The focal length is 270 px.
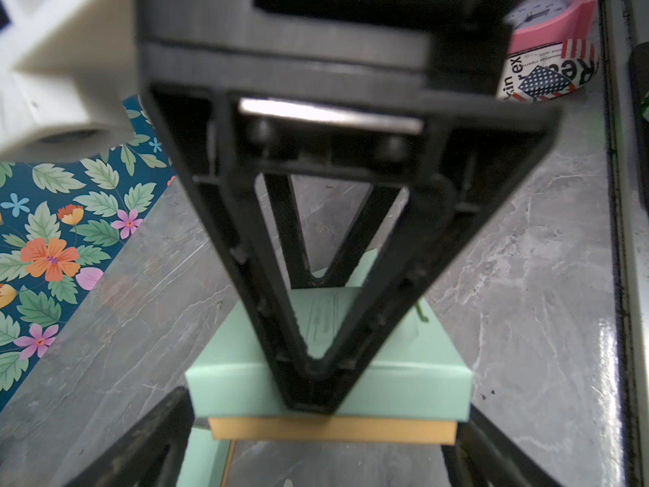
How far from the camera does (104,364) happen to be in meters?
0.375

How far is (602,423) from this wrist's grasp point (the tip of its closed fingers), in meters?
0.196

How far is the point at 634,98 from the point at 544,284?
0.213m

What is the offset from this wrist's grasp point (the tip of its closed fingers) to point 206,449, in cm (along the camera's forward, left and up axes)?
(13.2, 9.7, -11.1)

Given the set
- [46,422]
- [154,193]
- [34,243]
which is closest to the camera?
[46,422]

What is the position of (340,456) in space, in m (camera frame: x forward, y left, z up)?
(0.213, -0.012, -0.155)

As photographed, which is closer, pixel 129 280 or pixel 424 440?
pixel 424 440

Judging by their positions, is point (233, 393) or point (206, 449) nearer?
point (233, 393)

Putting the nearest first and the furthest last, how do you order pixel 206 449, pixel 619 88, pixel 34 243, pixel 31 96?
1. pixel 31 96
2. pixel 206 449
3. pixel 619 88
4. pixel 34 243

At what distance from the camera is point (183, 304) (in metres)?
0.379

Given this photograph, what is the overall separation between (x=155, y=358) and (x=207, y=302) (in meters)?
0.090

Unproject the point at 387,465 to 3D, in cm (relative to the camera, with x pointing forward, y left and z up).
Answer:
(19.9, -4.6, -15.1)

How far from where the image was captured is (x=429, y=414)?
2.96 inches

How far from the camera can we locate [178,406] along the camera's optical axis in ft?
0.263

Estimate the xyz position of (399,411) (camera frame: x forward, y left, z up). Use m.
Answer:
(0.076, -0.021, -0.044)

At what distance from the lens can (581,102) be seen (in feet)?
0.982

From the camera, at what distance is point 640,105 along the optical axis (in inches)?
10.54

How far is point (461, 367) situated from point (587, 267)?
224 millimetres

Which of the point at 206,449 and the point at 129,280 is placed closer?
the point at 206,449

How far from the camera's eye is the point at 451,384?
0.073 metres

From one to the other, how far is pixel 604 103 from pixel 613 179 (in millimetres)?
99

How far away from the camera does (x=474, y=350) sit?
0.217 m

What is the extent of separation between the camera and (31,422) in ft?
1.223

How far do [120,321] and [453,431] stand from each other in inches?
19.38

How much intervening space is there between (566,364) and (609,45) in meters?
0.361

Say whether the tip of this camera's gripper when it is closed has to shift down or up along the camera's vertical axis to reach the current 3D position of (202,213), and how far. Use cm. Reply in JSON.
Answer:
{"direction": "up", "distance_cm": 5.6}

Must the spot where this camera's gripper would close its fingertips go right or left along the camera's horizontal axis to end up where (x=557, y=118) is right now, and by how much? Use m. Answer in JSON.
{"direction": "right", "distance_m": 0.038}
